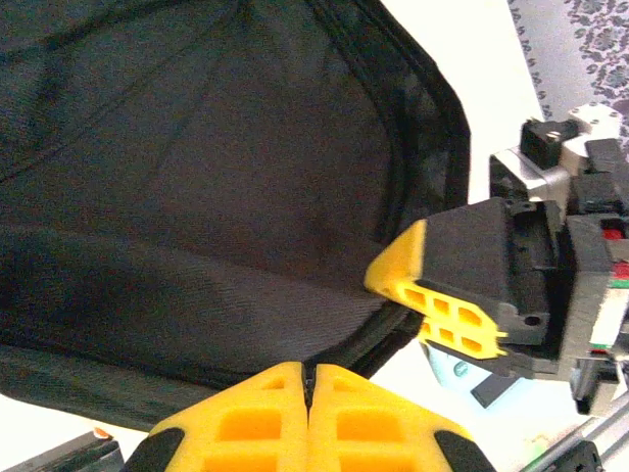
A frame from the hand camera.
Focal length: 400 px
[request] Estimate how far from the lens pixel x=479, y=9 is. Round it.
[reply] Close to 58 cm.
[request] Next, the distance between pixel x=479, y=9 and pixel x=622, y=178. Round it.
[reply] Somewhere around 55 cm.
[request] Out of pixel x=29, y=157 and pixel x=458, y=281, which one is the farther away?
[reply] Pixel x=29, y=157, I'd say.
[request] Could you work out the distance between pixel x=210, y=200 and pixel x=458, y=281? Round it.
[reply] That's roughly 16 cm.
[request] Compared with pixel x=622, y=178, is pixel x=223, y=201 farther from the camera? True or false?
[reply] true
